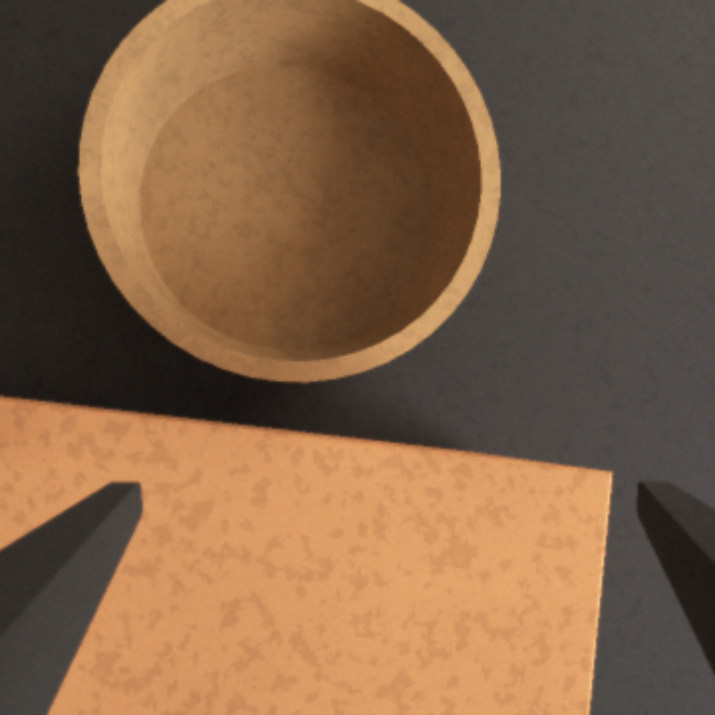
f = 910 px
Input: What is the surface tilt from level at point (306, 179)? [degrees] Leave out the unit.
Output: 0
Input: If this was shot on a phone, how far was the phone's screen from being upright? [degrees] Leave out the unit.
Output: 81
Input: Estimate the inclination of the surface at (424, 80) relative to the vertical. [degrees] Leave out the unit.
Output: 6
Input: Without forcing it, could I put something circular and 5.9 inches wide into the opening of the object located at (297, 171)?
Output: No
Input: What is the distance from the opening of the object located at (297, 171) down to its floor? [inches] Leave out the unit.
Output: 1.5
